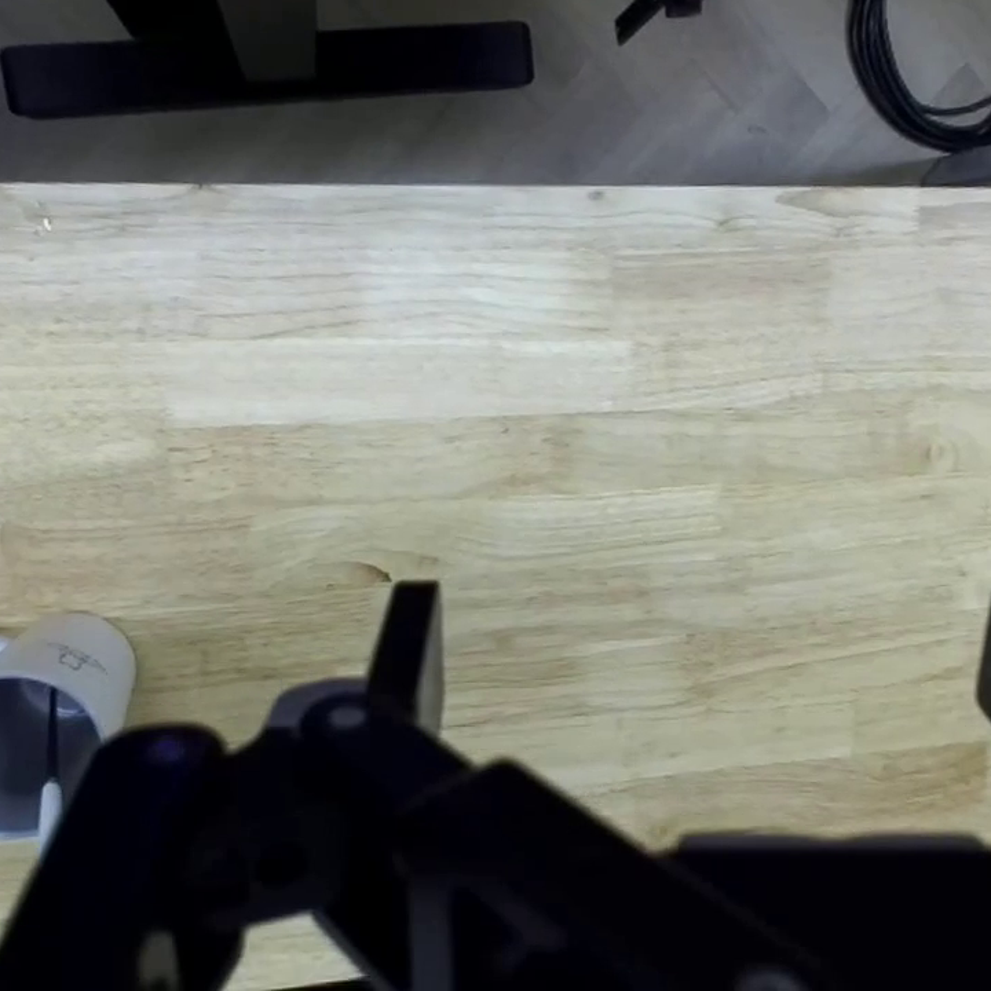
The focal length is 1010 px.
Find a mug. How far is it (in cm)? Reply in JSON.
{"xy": [68, 655], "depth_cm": 51.6}
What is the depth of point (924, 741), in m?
0.738
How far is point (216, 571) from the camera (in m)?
0.611
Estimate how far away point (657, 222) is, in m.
0.627
